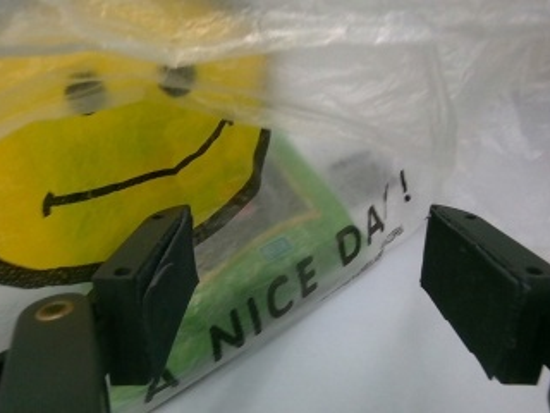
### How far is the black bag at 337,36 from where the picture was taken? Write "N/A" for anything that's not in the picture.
N/A

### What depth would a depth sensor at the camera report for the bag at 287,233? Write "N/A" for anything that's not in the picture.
154 millimetres.

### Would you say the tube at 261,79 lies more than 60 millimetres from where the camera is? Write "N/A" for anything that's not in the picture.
N/A

